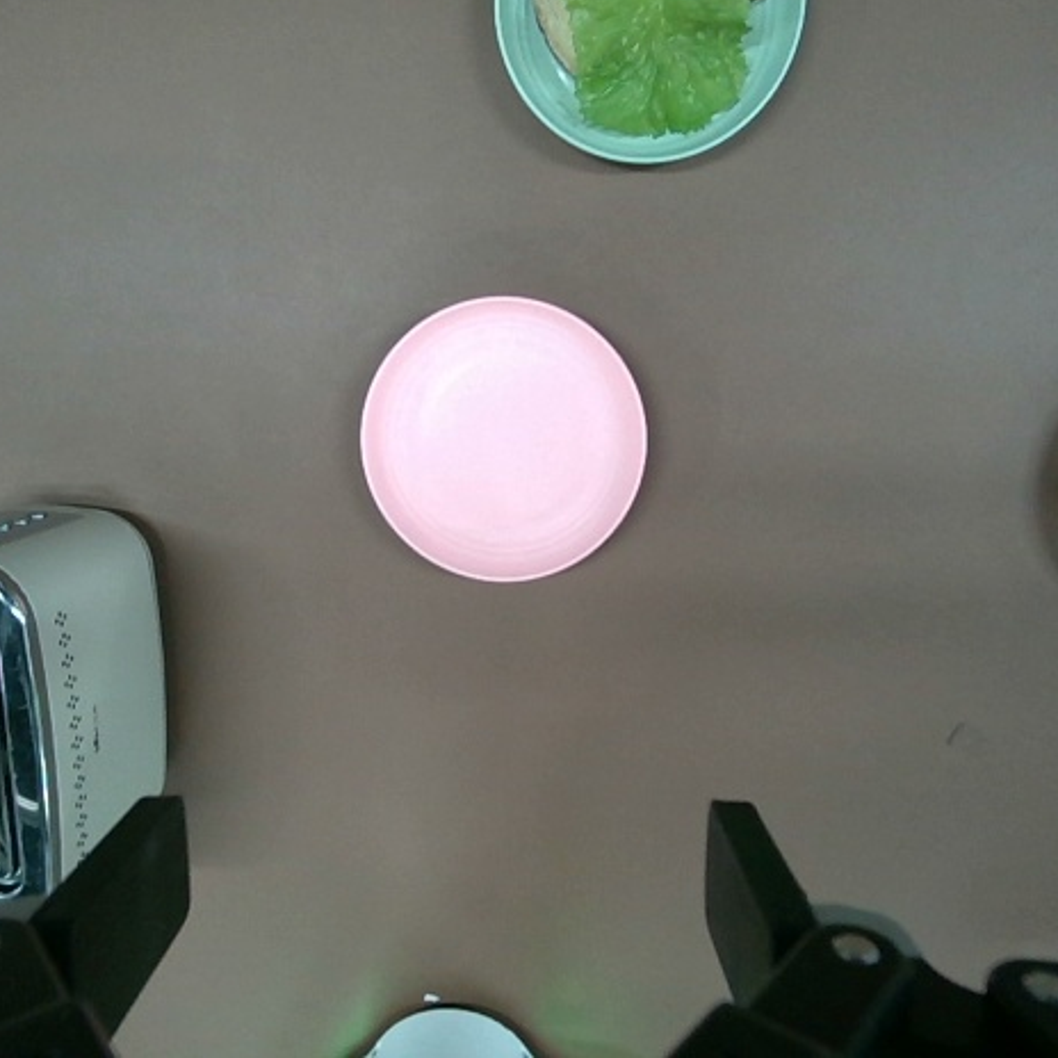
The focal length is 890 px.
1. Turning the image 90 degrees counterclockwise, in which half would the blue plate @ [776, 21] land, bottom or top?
top
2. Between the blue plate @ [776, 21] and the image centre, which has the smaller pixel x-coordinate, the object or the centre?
the centre
